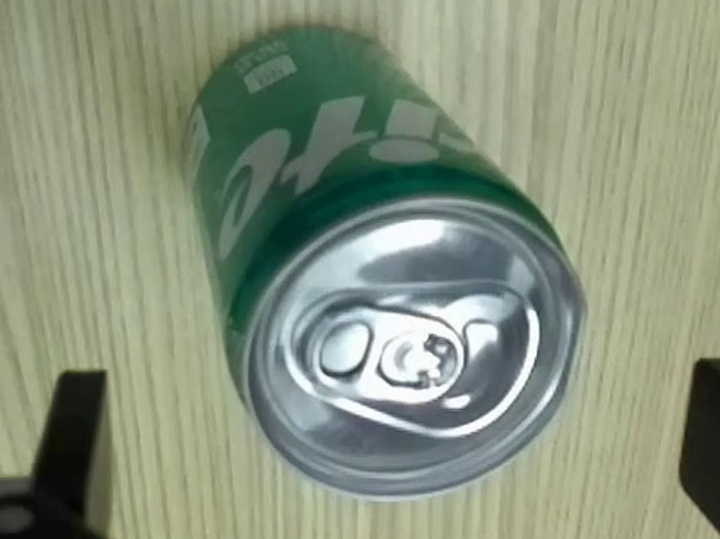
How far is the can at (379, 255) from the spot at pixel (135, 346)?
[1] 12.9 cm [2] 3.5 cm [3] 5.4 cm [4] 8.3 cm
[1]
Say the depth of the can at (379, 255).
[1] 3.7 cm [2] 1.8 cm [3] 16.1 cm [4] 7.7 cm
[3]
What distance is the spot at pixel (135, 346) from the camera at?
[1] 14.7 cm [2] 27.3 cm
[2]
Distance of the spot at pixel (81, 300) from the lens?
[1] 26.4 cm [2] 12.9 cm [3] 6.3 cm [4] 3.1 cm
[1]
In the actual world, the spot at pixel (81, 300) is how far from the spot at pixel (581, 385)?
[1] 4.2 cm [2] 7.7 cm [3] 14.2 cm [4] 26.2 cm
[3]
Need depth of the spot at pixel (269, 276) from the camera.
[1] 16.0 cm [2] 35.1 cm [3] 7.3 cm
[1]
